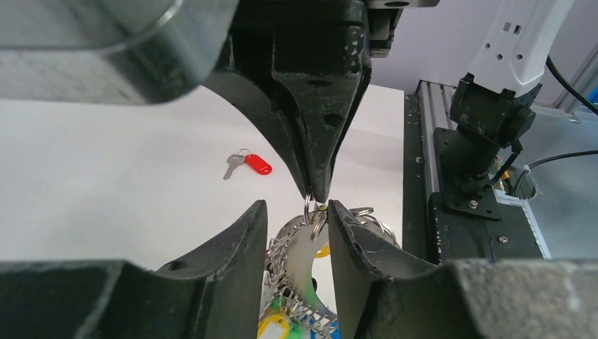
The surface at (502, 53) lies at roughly 323 mm from the camera.
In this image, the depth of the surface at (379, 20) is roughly 110 mm.
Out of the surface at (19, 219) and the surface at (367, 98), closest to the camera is the surface at (19, 219).
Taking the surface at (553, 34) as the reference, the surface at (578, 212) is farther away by 109 mm.
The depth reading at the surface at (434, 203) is 400 mm.
